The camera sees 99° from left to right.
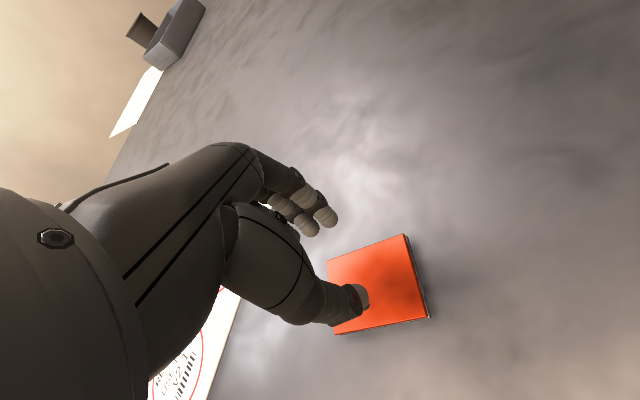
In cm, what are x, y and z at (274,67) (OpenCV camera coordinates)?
(-6.8, -19.9, 41.2)

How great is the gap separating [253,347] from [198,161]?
7.65 inches

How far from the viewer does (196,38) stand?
86.4 centimetres

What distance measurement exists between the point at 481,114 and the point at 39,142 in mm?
1852

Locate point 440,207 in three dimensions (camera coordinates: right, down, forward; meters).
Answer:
(0.076, 0.005, 0.173)

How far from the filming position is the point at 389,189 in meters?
0.20

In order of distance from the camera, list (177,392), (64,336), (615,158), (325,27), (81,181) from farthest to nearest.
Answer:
1. (81,181)
2. (325,27)
3. (177,392)
4. (615,158)
5. (64,336)

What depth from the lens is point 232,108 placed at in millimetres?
453

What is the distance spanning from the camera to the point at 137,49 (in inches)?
62.86

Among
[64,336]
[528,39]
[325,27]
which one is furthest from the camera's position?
[325,27]

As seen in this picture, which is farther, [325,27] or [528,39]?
[325,27]

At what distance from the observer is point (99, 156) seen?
4.862 ft

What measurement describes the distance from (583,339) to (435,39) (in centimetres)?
22.6

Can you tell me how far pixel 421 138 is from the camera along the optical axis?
20.2 centimetres

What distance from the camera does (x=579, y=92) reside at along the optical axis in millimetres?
150

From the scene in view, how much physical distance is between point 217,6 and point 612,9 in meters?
0.98

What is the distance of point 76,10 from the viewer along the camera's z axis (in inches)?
54.99

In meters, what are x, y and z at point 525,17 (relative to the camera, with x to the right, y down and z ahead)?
(0.140, -0.124, 0.187)

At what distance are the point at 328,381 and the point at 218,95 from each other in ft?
1.67

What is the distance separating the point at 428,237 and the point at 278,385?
0.490 ft

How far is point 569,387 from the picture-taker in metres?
0.11

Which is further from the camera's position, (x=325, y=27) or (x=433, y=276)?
(x=325, y=27)

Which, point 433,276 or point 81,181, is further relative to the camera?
point 81,181
